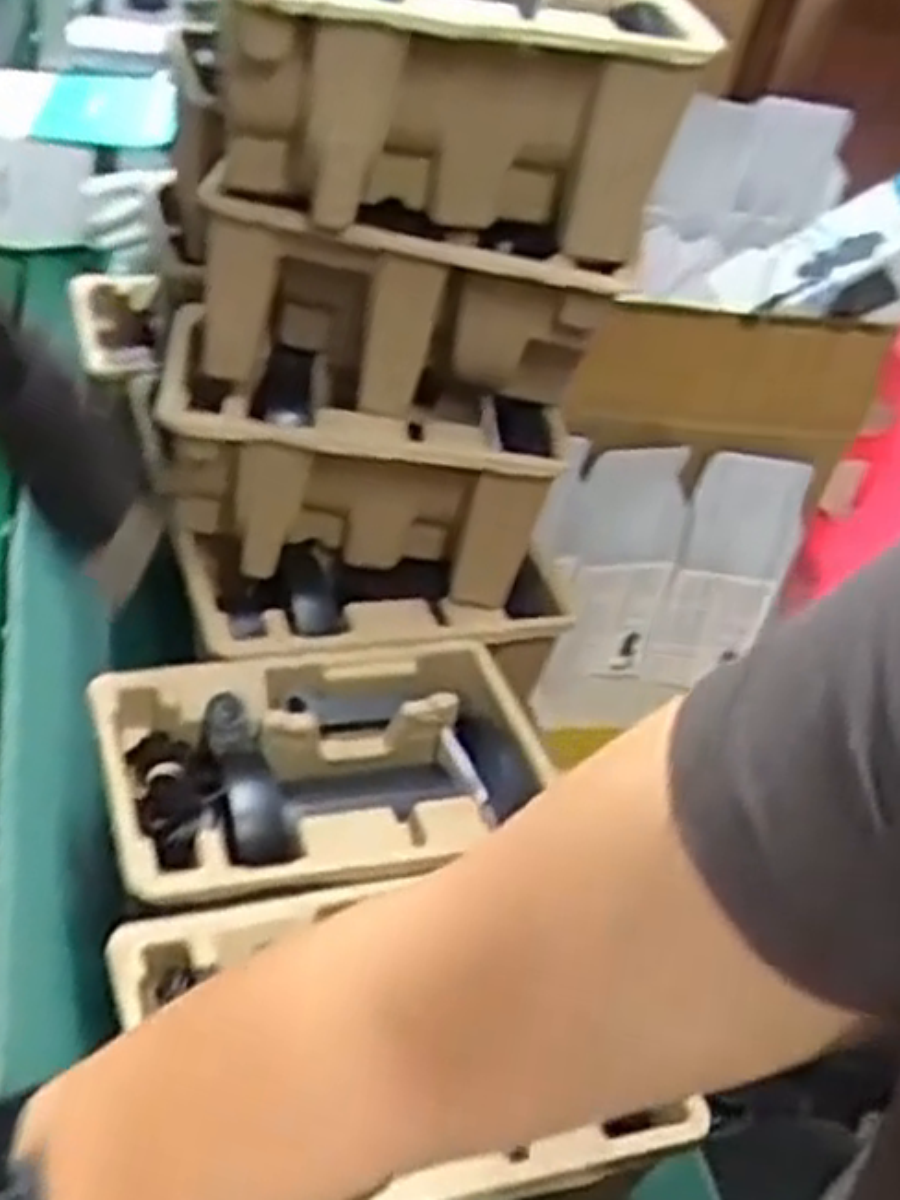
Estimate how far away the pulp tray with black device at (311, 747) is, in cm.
66.2
